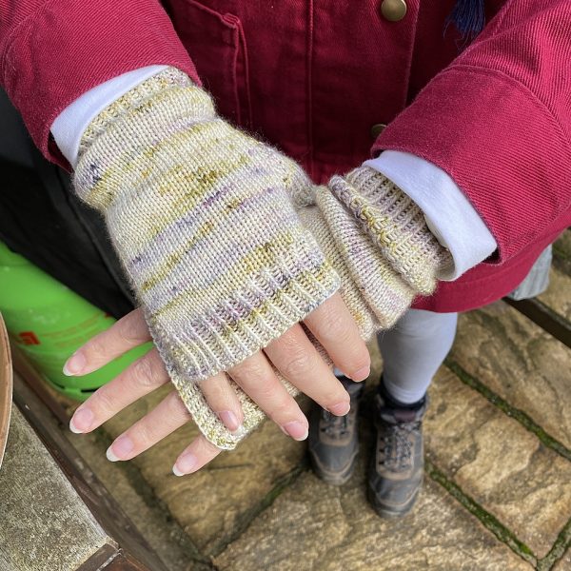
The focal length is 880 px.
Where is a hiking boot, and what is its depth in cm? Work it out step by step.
Location: (397, 457)
Opposite edges: (383, 386), (392, 516)
Apparent size = sqrt((392 - 383)^2 + (516 - 386)^2) = 130 px
Actual size ≈ 23.0 cm
Distance = focal length * actual size / apparent size = 880 * 23.0 / 130 = 155.7 cm
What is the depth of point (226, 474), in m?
1.605
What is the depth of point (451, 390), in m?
1.690
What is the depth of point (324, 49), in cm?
104.6
